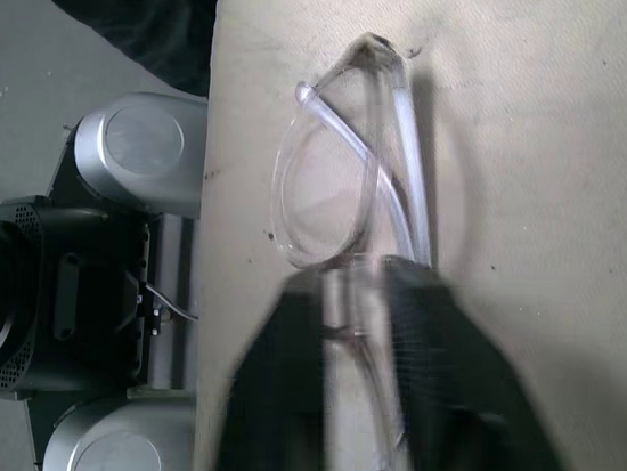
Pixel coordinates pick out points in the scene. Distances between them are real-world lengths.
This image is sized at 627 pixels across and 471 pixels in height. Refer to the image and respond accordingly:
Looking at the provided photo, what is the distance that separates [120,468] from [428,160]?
0.31 meters

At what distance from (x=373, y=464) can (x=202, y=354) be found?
0.07 meters

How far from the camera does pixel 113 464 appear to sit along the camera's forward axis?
30.3 centimetres

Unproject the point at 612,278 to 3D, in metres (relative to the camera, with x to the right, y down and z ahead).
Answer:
(0.062, 0.009, 0.093)

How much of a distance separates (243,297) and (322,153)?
2.00 inches

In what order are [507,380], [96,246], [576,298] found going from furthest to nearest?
[96,246]
[576,298]
[507,380]

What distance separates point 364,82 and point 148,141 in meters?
0.27

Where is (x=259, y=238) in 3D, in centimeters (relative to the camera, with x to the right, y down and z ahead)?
(-1.7, 0.1, 14.3)

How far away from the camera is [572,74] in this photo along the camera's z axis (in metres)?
0.10

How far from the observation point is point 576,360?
9.3 centimetres

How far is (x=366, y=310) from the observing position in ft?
0.36

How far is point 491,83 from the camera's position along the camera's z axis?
0.371ft

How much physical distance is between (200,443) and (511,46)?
139mm

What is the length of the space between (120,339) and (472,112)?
309 millimetres

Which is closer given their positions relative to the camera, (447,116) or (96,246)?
(447,116)

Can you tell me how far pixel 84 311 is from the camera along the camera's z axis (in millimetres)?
308

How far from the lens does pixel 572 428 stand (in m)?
0.09

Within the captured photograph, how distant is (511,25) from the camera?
0.11 metres

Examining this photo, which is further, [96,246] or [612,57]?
[96,246]

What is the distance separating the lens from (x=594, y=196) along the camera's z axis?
0.10m

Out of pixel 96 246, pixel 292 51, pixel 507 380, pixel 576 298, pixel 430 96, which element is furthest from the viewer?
pixel 96 246

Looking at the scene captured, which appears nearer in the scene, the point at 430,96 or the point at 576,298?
the point at 576,298

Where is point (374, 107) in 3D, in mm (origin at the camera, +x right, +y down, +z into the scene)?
(17, -36, 127)
